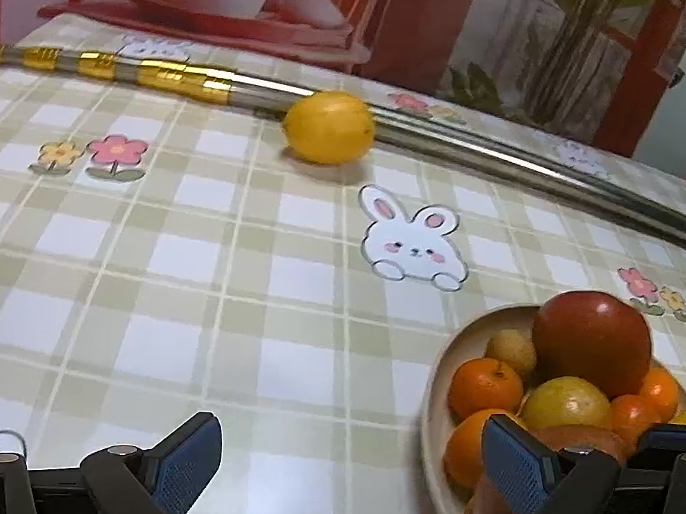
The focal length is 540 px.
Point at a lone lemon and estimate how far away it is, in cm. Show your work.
Location: (329, 127)
Edges: (281, 128), (374, 128)
Span in the image = 374 - 281 = 93 px
Actual span ≈ 6.4 cm
Distance from the camera = focal length × actual span / span in the image = 540 × 6.4 / 93 = 37.2 cm
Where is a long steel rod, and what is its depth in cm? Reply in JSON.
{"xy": [540, 169], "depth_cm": 44.2}
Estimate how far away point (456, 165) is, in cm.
44.4
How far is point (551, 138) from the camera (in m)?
0.584
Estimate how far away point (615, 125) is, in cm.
80.3
